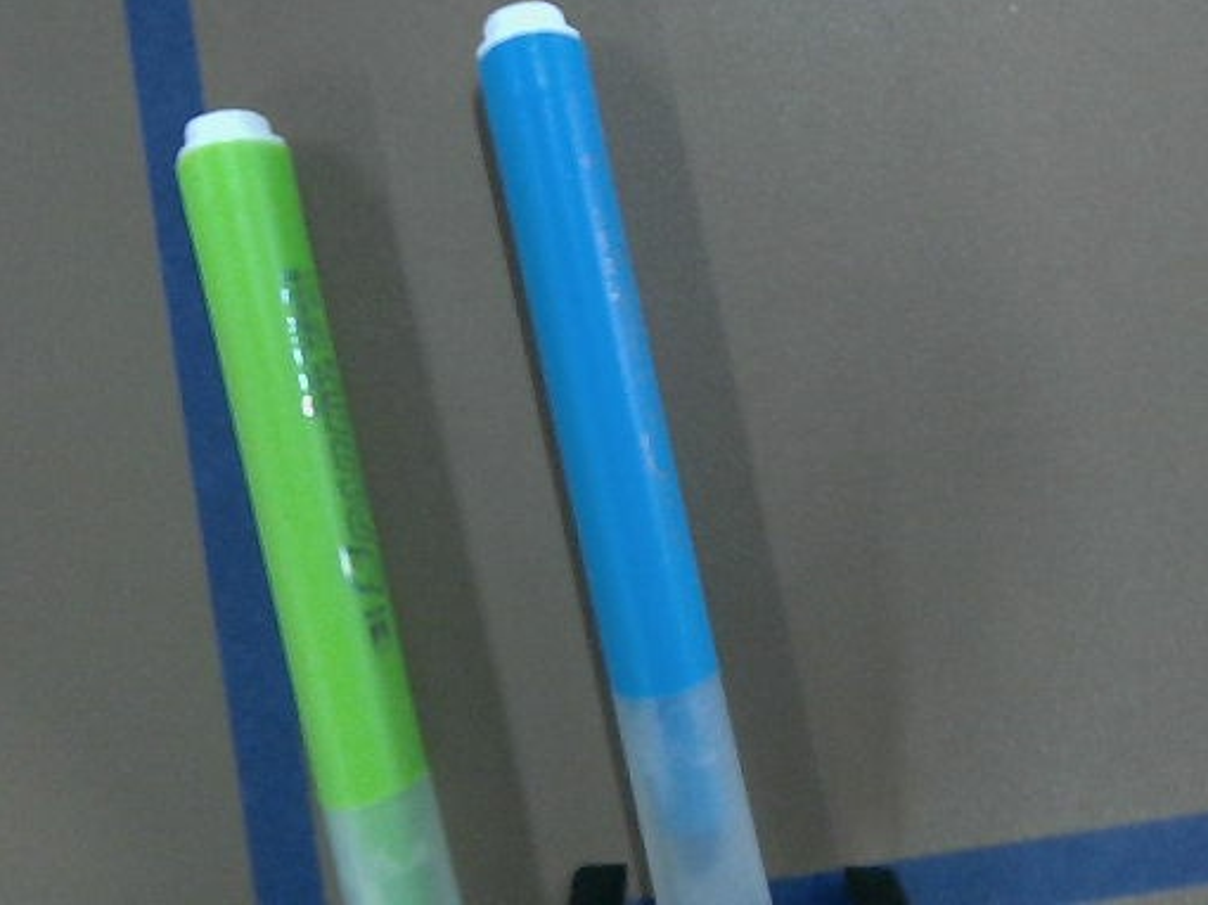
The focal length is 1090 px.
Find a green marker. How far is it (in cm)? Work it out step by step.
Position in the image: (373, 785)
Edges: (258, 525), (366, 500)
Span in pixels = √((366 − 258)² + (525 − 500)²) = 111 px
Actual span ≈ 1.5 cm
Distance from the camera = focal length × actual span ÷ span in pixels = 1090 × 1.5 ÷ 111 = 14.7 cm
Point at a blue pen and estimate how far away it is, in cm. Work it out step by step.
Position in the image: (536, 76)
Edges: (565, 470), (669, 447)
Span in pixels = √((669 − 565)² + (470 − 447)²) = 107 px
Actual span ≈ 1.5 cm
Distance from the camera = focal length × actual span ÷ span in pixels = 1090 × 1.5 ÷ 107 = 15.3 cm
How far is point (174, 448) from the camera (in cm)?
16.4
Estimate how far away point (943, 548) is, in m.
0.16
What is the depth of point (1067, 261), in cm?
16.4
